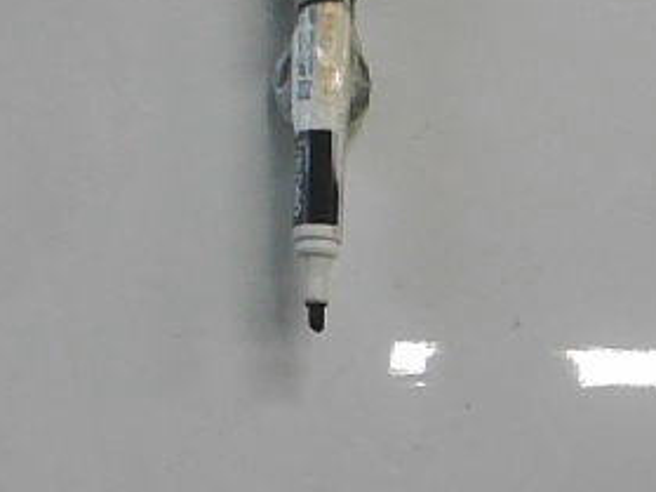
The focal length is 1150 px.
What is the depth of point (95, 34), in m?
0.367
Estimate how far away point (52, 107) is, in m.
0.365
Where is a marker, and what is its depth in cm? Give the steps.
Location: (320, 71)
Opposite edges: (278, 101), (367, 101)
Span in the image = 367 - 278 = 89 px
True span ≈ 2.7 cm
Depth = focal length * true span / span in the image = 1150 * 2.7 / 89 = 34.9 cm
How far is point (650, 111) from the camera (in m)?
0.367
